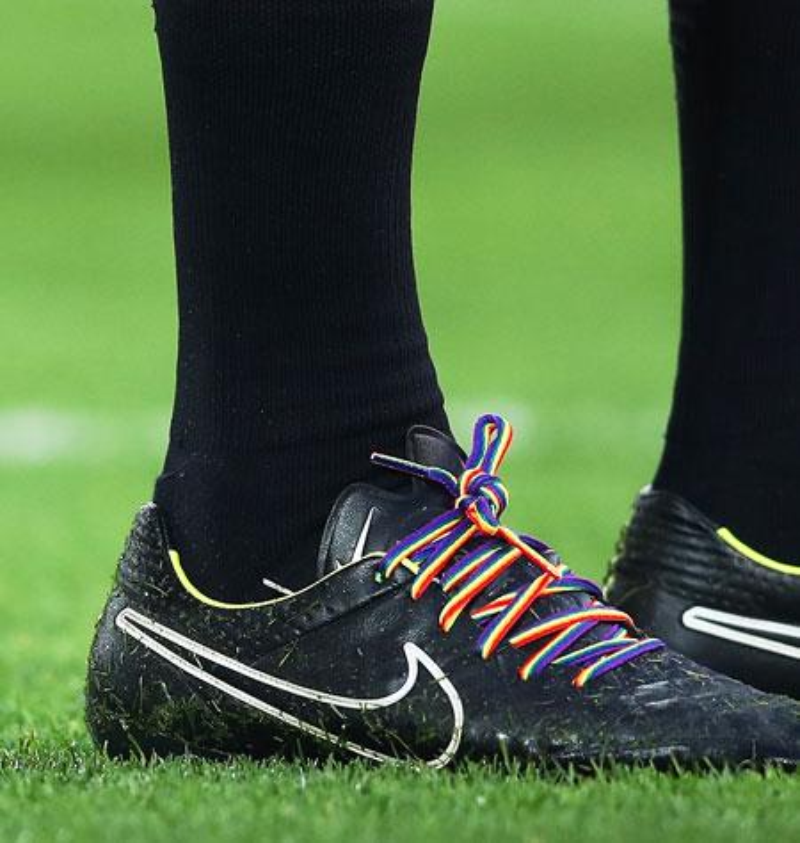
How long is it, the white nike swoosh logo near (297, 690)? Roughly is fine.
around 136 mm
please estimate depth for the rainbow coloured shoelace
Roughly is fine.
around 1058 mm
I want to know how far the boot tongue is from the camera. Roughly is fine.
around 1065 mm
